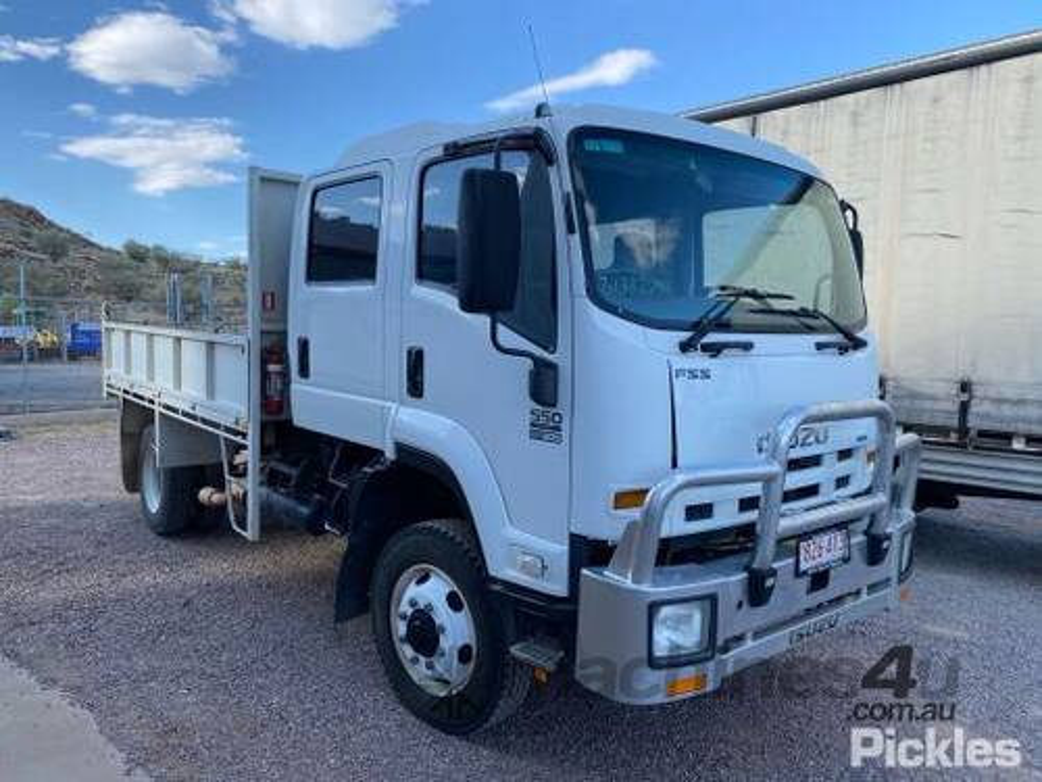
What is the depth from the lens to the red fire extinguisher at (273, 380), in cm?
485.5
